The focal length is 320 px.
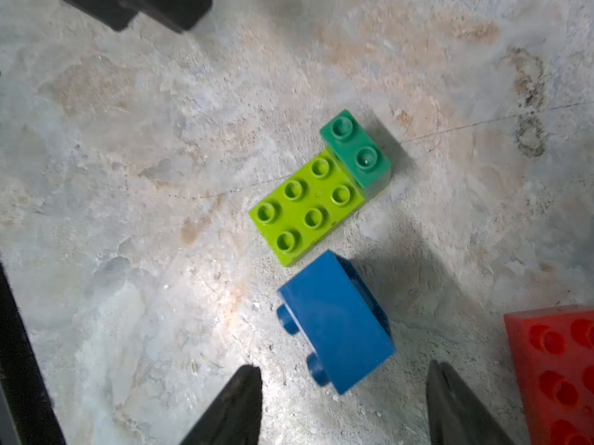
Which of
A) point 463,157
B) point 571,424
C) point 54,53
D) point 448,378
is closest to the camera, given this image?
point 448,378

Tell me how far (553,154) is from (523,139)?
0.015 meters

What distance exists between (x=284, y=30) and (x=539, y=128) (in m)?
0.140

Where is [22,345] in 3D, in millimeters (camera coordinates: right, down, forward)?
(-138, 58, 188)

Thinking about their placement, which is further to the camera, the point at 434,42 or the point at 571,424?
the point at 434,42

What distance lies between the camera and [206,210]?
0.553ft

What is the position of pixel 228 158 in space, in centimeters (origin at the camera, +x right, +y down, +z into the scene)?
(-3.4, -3.1, 17.0)

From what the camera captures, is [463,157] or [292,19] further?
[292,19]

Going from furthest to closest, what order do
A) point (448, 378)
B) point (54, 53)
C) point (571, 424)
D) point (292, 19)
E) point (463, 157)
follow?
point (54, 53) → point (292, 19) → point (463, 157) → point (571, 424) → point (448, 378)

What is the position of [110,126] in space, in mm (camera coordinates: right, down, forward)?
(-101, -50, 188)

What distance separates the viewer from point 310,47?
168mm

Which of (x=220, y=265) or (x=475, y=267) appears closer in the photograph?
(x=475, y=267)

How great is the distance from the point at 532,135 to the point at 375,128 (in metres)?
0.075

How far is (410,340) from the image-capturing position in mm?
139

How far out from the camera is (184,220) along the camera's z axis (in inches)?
6.71

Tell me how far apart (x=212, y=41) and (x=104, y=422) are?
0.185 meters

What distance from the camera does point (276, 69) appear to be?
0.560ft

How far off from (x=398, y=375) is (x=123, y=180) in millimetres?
164

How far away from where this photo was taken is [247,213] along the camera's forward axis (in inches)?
6.44

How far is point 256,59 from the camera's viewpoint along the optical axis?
6.84 inches

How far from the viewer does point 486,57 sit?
14.8cm

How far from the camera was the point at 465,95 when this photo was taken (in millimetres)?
147

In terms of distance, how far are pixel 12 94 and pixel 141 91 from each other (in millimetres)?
81
